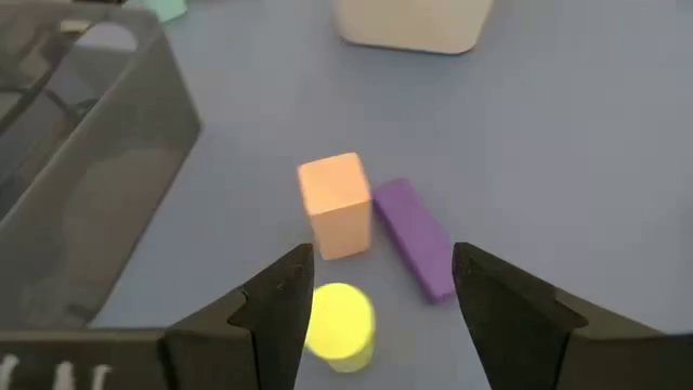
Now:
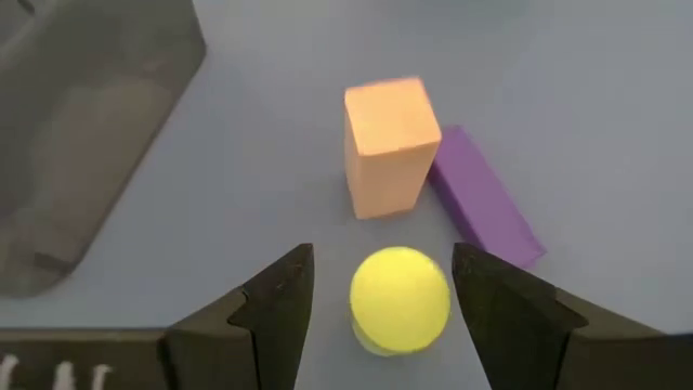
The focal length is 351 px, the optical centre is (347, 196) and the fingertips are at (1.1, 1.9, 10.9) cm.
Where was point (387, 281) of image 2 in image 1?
[331, 306]
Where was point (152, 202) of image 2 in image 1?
[157, 257]
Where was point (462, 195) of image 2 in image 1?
[405, 237]
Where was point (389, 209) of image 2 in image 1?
[348, 251]
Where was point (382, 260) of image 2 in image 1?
[328, 292]
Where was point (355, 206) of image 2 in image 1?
[321, 250]
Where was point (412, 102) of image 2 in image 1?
[349, 172]
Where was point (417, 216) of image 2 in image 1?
[371, 255]
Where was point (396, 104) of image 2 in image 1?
[338, 173]
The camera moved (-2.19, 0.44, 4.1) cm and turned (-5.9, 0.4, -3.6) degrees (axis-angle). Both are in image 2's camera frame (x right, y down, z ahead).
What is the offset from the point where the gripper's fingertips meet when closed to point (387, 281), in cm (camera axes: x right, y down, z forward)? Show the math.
Match in image 1: (331, 306)
Lens distortion: small
Without the rotation = (331, 306) rotated by (5.9, -0.4, 3.6) degrees = (323, 266)
Parallax in x = 323 - 387 = -64 px
Pixels from centre = 323 - 347 = -24 px
Depth = (focal length × move right - pixels from centre × move ahead) / parallax = (351 × (-2.19) - (-24) × 4.1) / (-64) = (-768.69 - (-98.4)) / (-64) = -670.29 / (-64) = 10.5 cm
Right of the camera = (x - centre x) × depth / focal length = (387 - 347) × 10.5 / 351 = 1.2 cm
Down from the camera = (y - centre y) × depth / focal length = (281 - 196) × 10.5 / 351 = 2.5 cm
Offset = (right, down, depth) - fingertips = (1.2, 2.5, 10.5) - (1.1, 1.9, 10.9) = (0.1, 0.6, -0.4) cm
Between the fingers? yes
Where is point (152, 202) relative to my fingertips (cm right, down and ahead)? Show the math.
Match in image 1: (157, 257)
Lens distortion: small
Without the rotation = (157, 257) rotated by (5.9, -0.4, 3.6) degrees = (154, 208)
Parallax in y = 208 - 202 = 6 px, too small to triangulate
Depth ≈ 17.6 cm
Right of the camera = (x - centre x) × depth / focal length = (152 - 347) × 17.6 / 351 = -9.8 cm
Down from the camera = (y - centre y) × depth / focal length = (202 - 196) × 17.6 / 351 = 0.3 cm
Offset = (right, down, depth) - fingertips = (-9.8, 0.3, 17.6) - (1.1, 1.9, 10.9) = (-10.9, -1.6, 6.7) cm
Between the fingers? no
